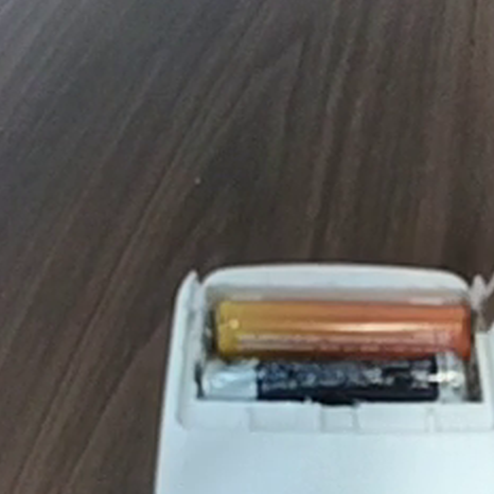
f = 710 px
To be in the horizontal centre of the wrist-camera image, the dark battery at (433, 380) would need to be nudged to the left.
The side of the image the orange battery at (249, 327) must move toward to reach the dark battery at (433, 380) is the right.
